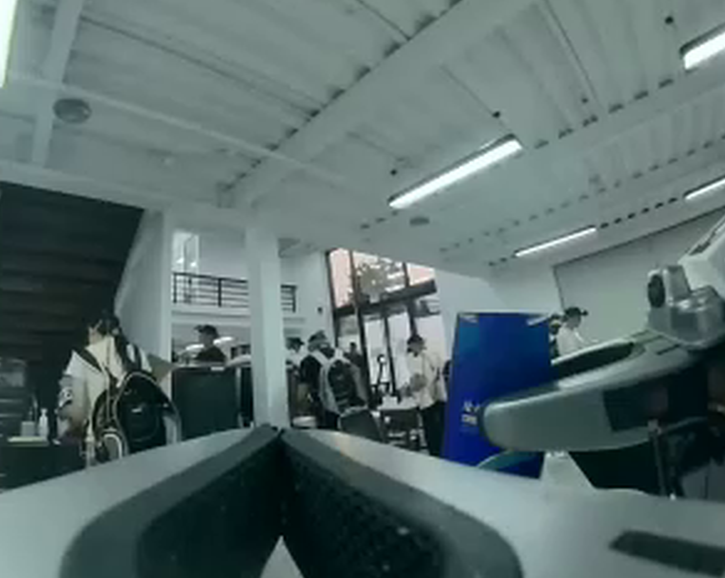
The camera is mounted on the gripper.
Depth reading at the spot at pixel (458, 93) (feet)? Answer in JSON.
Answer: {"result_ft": 8.4}
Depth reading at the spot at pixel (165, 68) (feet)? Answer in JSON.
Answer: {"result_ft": 5.9}
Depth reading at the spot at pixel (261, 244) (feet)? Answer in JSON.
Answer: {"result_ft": 11.7}
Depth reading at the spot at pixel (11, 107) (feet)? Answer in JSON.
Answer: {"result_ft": 5.3}
